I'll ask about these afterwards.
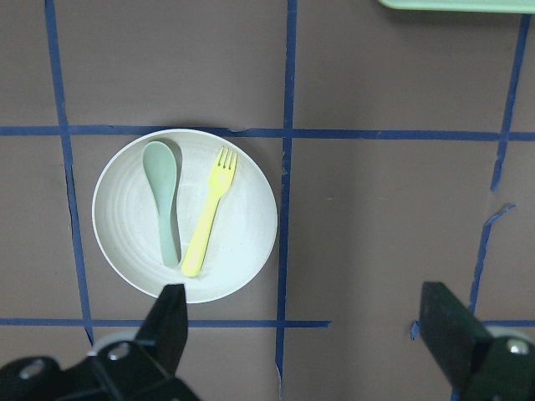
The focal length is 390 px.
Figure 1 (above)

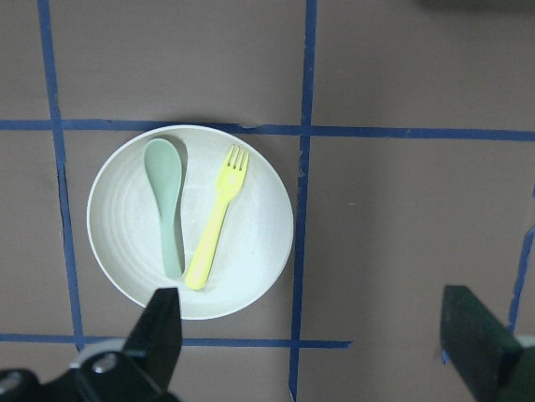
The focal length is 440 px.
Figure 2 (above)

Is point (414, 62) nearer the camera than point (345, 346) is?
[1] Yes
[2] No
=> [1]
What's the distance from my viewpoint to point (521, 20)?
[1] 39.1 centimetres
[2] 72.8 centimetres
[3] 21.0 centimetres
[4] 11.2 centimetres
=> [1]
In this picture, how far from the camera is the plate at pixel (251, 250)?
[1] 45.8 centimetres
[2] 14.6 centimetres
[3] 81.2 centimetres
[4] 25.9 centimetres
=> [1]
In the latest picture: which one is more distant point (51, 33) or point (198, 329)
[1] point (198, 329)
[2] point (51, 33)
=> [1]
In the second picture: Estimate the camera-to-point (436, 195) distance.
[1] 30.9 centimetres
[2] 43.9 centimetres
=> [2]
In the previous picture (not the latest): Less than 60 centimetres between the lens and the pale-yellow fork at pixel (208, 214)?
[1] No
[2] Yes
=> [2]
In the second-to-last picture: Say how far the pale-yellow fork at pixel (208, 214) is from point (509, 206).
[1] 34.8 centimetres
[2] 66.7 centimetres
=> [1]
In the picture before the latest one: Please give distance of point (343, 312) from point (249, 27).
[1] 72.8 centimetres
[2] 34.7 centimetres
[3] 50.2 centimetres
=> [2]
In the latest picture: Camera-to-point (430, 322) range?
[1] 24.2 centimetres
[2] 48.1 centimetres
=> [2]
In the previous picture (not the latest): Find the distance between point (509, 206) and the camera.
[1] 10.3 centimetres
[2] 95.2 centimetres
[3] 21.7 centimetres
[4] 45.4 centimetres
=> [4]
